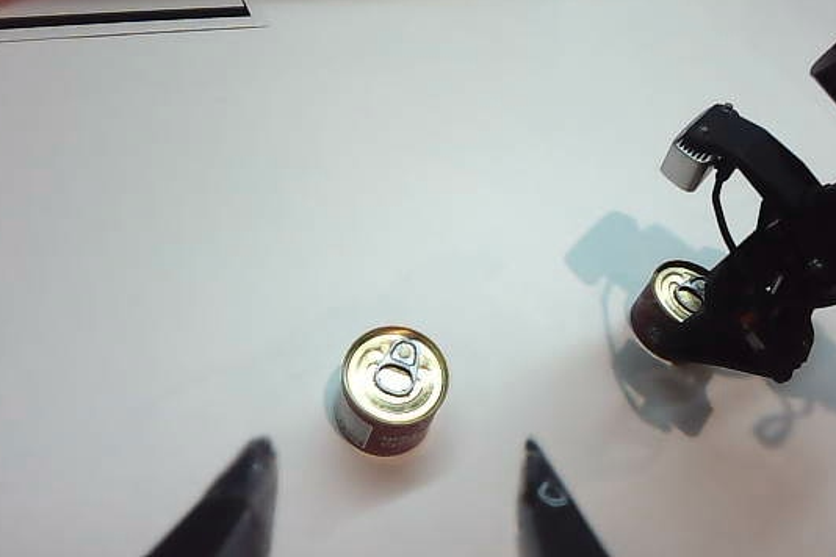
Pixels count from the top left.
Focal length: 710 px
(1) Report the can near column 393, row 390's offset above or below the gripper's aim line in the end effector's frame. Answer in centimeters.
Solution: down 17.9 cm
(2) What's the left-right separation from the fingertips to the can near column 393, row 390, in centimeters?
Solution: left 2.8 cm
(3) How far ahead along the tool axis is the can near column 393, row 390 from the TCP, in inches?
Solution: approximately 7.5 in
